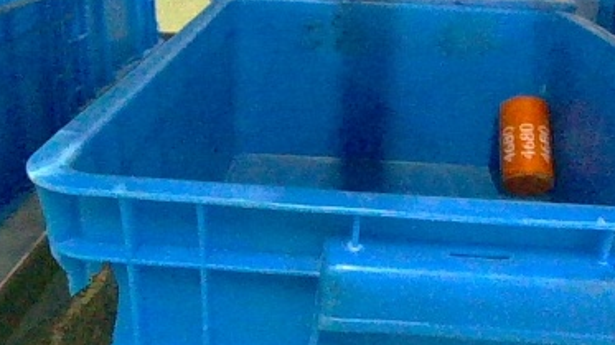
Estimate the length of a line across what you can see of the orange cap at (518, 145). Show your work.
Actual size ≈ 4.3 cm
Endpoints: (499, 147), (550, 144)
Size in the image = √((550 - 499)² + (147 - 144)²) = 51 px
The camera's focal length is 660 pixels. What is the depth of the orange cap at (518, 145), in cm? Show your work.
Depth = focal length · actual size / size in the image = 660 · 4.3 / 51 = 55.6 cm
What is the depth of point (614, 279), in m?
0.211
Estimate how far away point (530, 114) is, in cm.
59.0
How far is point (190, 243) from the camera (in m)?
0.229
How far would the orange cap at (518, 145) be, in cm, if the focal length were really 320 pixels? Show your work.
Depth = focal length · actual size / size in the image = 320 · 4.3 / 51 = 27.0 cm
